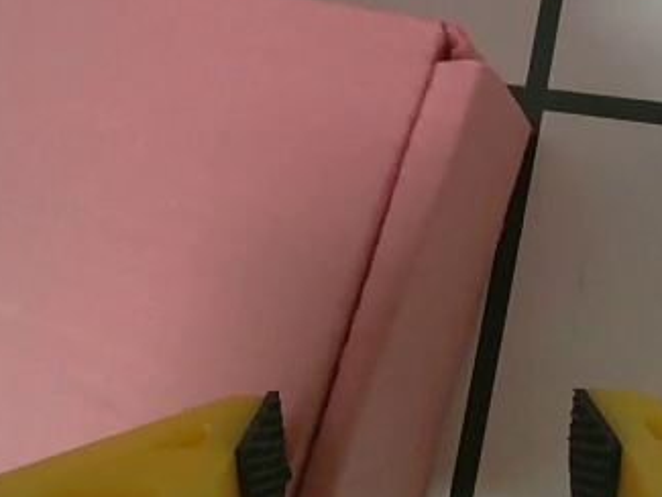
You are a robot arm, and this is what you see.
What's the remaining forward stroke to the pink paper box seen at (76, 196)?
roughly 3.5cm
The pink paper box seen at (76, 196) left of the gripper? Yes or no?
yes
